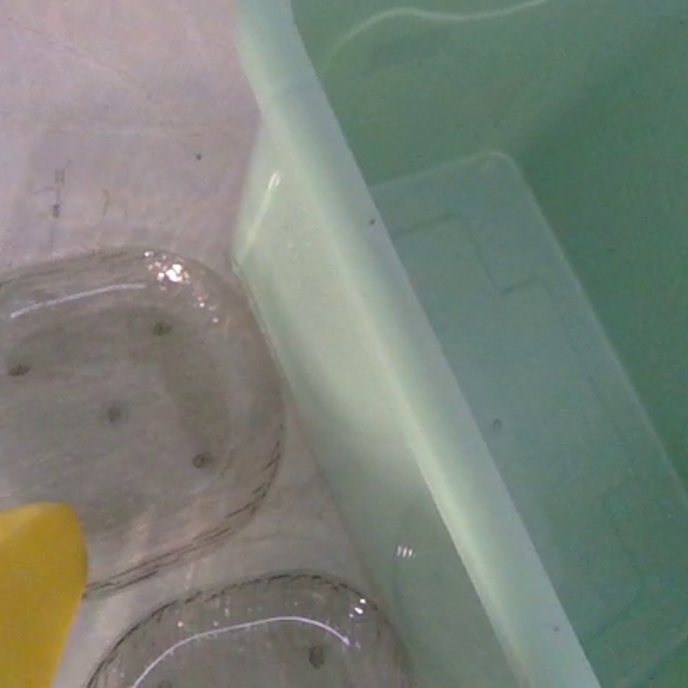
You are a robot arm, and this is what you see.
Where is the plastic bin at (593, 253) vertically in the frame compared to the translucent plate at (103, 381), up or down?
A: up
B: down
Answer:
A: up
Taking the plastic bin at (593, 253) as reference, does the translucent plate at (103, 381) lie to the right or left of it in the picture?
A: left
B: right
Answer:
A: left
